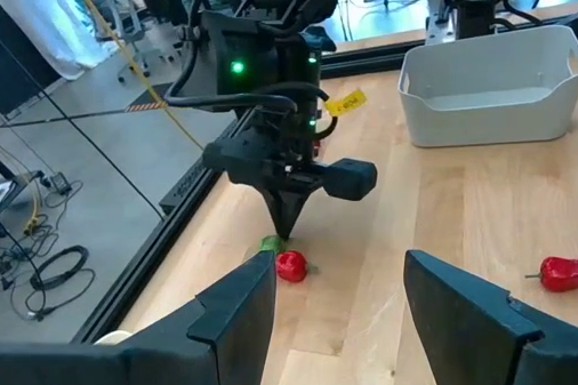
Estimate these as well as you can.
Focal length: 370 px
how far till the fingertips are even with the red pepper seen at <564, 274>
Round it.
0.15 m ahead.
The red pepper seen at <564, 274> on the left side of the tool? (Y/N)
N
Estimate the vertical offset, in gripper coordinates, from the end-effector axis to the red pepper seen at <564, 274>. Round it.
It's 0.09 m down in the gripper's frame.
